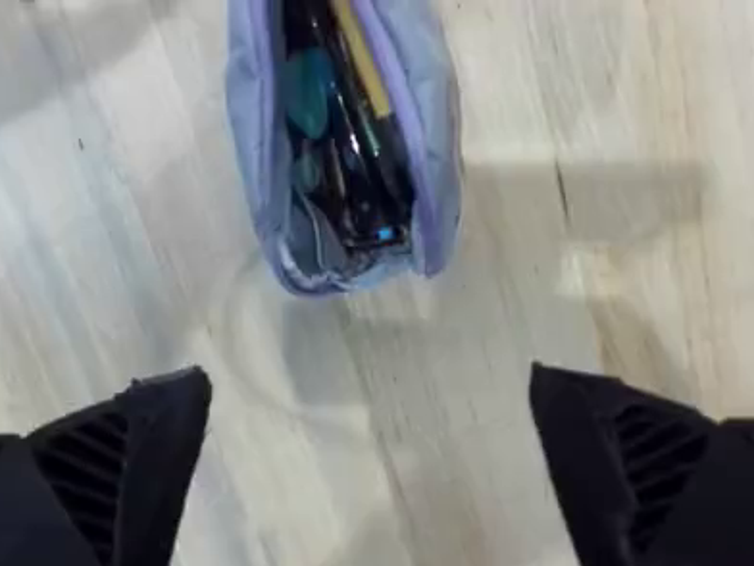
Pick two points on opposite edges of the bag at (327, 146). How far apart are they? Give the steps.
Actual span ~ 9.1 cm
Edge pixels: (237, 149), (456, 142)
Span in the image = sqrt((456 - 237)**2 + (149 - 142)**2) = 219 px
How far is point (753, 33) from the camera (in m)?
0.346
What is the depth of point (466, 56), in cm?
36.0
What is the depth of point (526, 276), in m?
0.385
